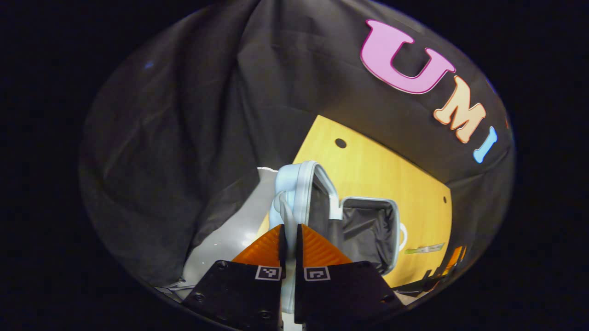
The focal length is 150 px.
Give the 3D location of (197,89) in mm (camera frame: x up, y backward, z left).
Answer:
(259, -301, 283)

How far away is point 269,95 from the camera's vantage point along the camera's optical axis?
0.57m

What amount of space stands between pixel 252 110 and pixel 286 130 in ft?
0.75

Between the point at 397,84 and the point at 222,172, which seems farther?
the point at 222,172

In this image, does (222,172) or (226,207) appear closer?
(222,172)

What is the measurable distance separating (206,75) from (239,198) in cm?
88.8

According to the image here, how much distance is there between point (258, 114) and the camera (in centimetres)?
66.5

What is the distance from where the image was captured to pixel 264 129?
0.77 m

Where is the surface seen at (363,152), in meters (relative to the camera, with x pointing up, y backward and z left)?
(0.072, -0.582, -0.295)

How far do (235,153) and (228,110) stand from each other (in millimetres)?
280

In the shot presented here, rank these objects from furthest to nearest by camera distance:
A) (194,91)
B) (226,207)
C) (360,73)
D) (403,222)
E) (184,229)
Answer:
(226,207) > (184,229) > (403,222) > (360,73) > (194,91)

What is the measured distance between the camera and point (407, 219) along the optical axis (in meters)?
0.45

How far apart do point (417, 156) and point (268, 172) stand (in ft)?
3.55

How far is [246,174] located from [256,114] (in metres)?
0.47

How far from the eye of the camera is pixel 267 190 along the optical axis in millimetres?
1138

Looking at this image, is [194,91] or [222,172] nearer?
[194,91]

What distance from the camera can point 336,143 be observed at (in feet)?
1.88

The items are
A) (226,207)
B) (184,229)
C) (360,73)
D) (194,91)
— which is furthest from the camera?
(226,207)

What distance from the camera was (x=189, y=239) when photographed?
600 millimetres

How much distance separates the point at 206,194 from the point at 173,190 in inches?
10.18

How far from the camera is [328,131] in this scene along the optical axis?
23.76 inches

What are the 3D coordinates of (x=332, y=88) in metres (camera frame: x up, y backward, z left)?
(0.351, -0.489, -0.147)

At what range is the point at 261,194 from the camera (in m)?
1.11
